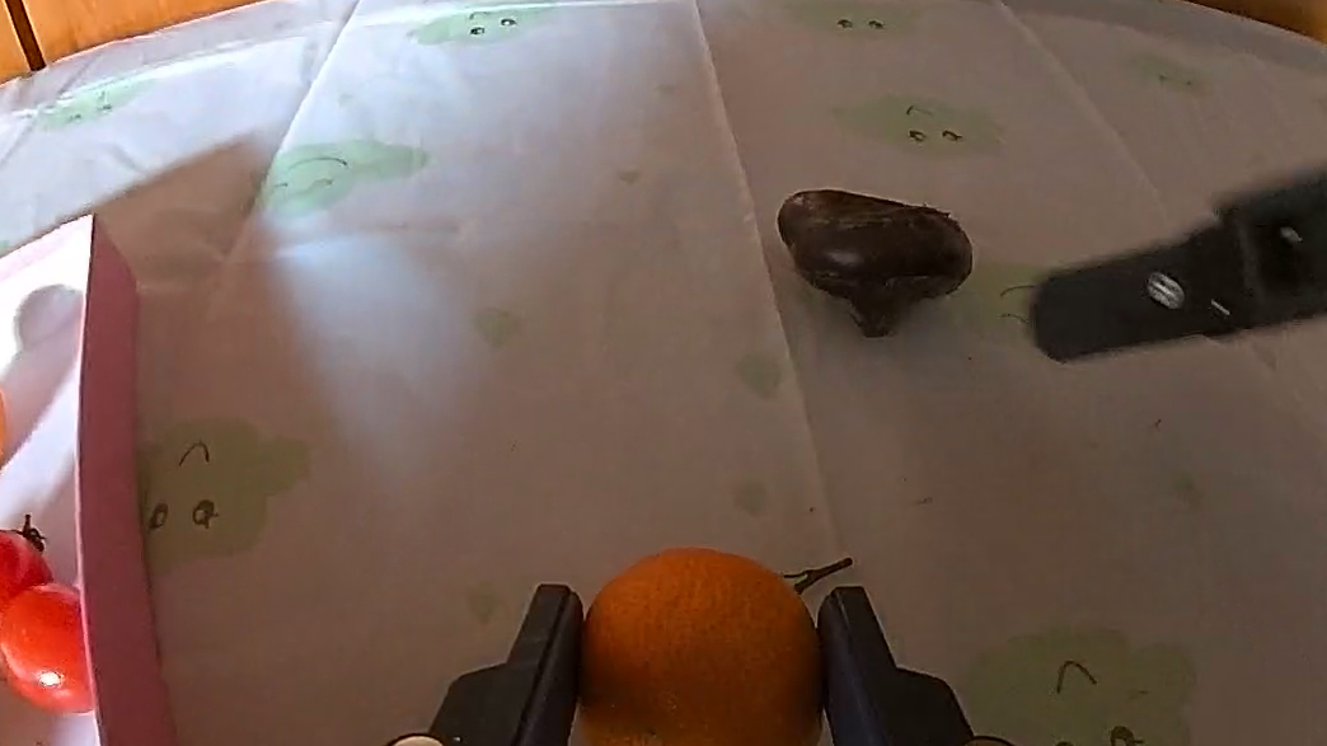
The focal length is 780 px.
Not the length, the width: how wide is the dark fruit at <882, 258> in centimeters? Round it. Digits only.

4

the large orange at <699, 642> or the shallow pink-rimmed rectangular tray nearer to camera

large orange

